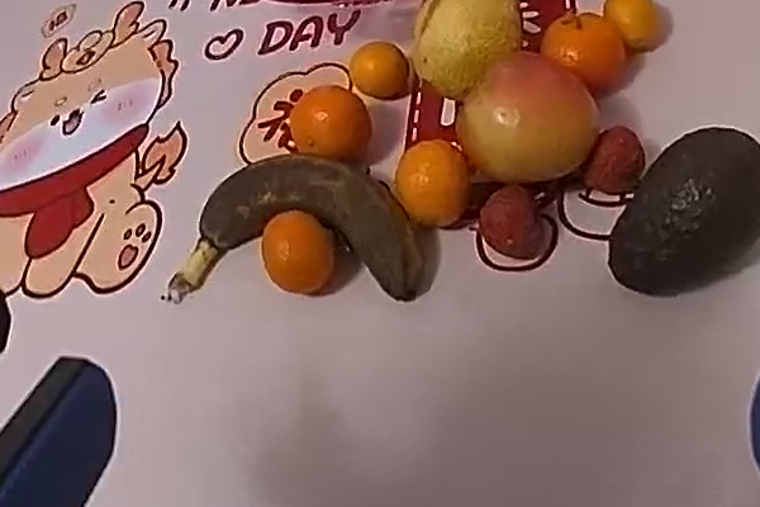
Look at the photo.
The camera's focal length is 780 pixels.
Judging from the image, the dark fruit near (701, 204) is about 3 in long.
